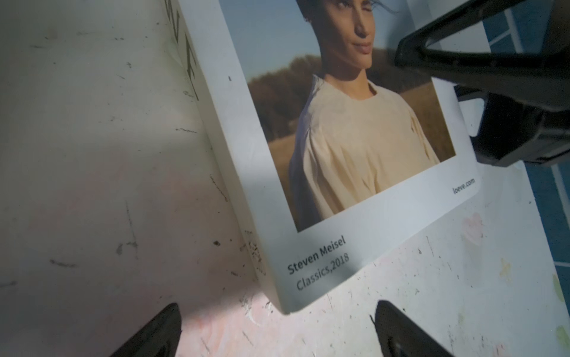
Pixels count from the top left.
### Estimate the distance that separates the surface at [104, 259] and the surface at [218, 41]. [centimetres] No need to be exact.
11 cm

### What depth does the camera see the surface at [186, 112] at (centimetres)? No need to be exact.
12 cm

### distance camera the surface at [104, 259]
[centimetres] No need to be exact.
10 cm

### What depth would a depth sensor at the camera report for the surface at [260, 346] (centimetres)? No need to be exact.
12 cm

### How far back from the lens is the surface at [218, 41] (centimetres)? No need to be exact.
9 cm

